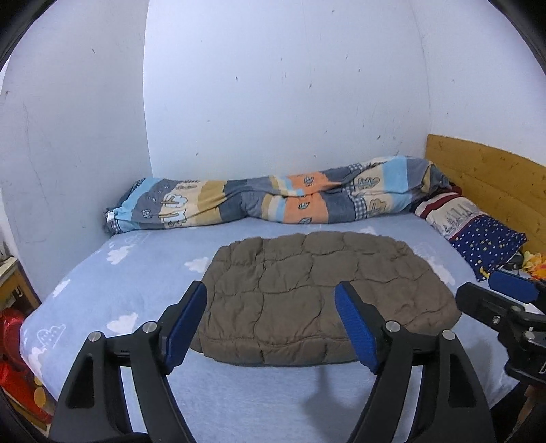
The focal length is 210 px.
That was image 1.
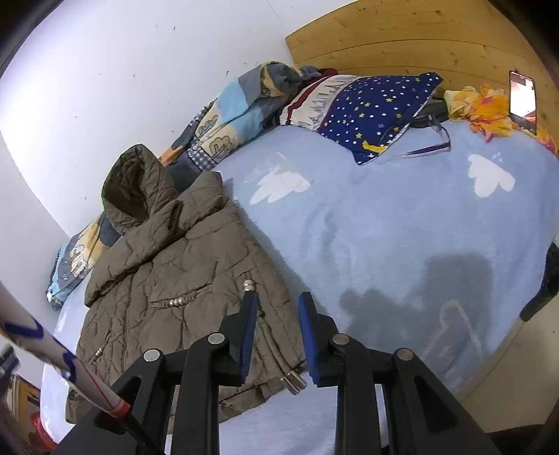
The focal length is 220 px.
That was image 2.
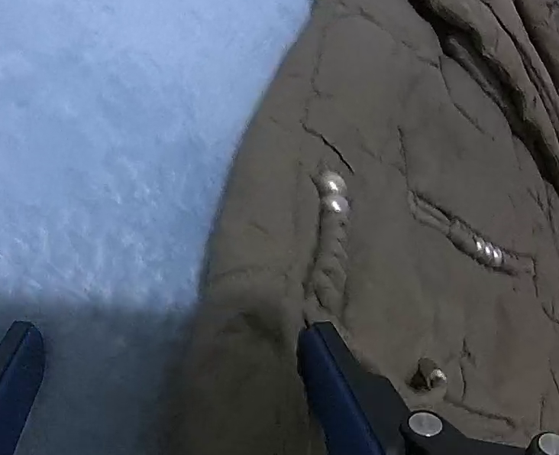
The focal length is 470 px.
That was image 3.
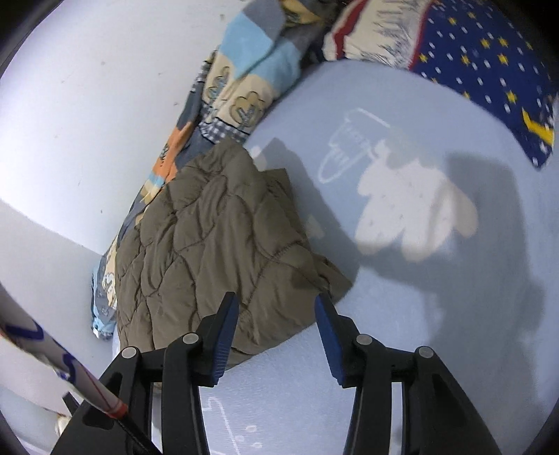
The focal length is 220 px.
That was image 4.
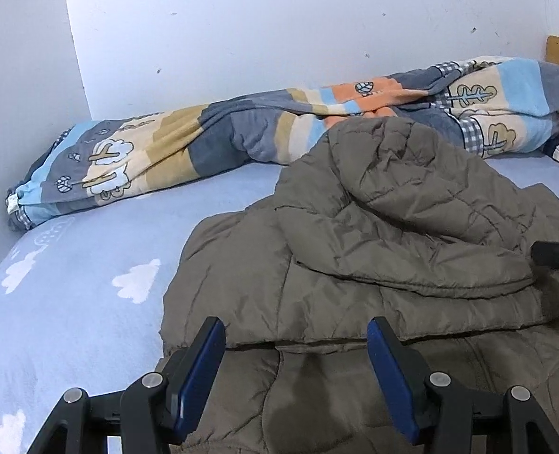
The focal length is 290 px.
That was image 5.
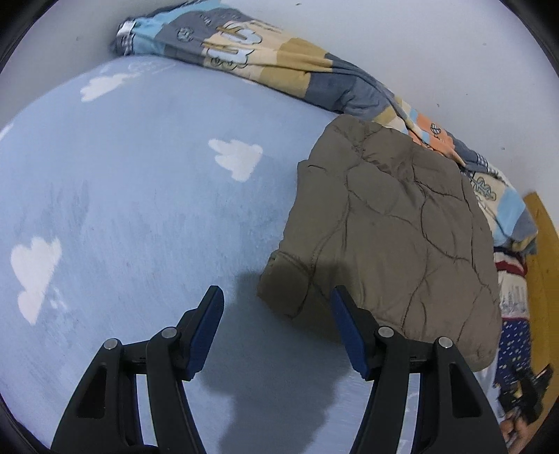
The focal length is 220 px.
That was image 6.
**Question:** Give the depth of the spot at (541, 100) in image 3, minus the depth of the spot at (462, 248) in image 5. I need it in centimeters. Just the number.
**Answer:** 16.8

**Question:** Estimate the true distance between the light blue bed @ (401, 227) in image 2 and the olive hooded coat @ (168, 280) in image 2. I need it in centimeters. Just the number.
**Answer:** 35.1

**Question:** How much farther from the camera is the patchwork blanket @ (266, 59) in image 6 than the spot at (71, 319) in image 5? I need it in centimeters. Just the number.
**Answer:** 6.7

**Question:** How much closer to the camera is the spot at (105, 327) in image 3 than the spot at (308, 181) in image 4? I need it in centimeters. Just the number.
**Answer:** 15.3

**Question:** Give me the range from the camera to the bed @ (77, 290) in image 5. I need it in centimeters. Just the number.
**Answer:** 35.1

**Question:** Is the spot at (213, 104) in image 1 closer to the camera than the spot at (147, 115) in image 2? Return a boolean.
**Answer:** false

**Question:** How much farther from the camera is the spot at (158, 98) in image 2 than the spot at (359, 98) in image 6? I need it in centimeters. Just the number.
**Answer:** 44.8

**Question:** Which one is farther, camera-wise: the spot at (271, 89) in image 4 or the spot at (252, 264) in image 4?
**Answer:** spot at (271, 89) in image 4

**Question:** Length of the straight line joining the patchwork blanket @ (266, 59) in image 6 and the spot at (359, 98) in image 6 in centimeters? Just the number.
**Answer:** 23.4

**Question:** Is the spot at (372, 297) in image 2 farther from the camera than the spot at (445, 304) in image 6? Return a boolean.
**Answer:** true

